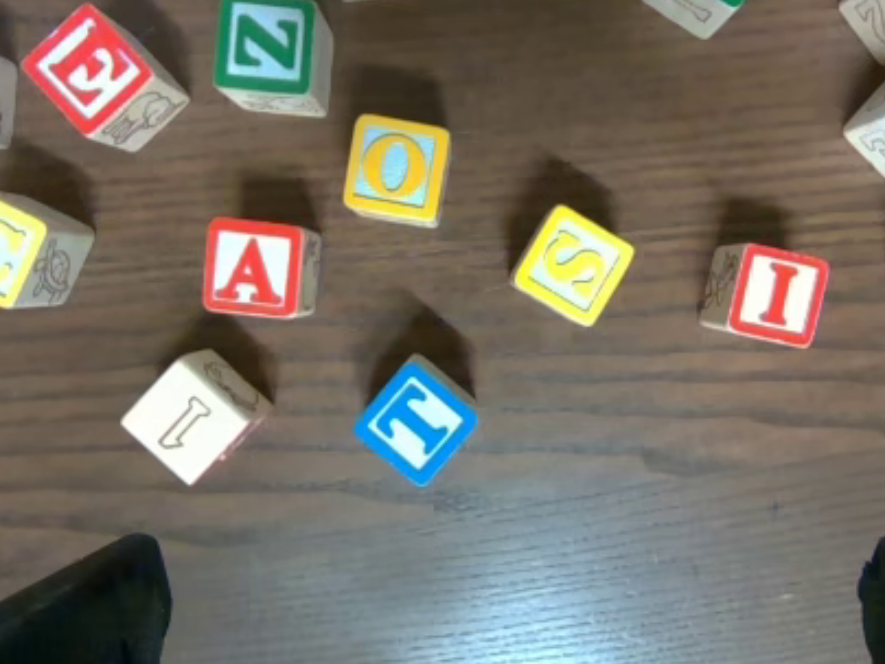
Tool tip moves 5 cm along its heading. Still short of the wooden cube near (200, 410) afterwards? Reply YES or NO. YES
Sideways distance, fingertips to the wooden cube near (200, 410)? My estimate is 9.6 cm left.
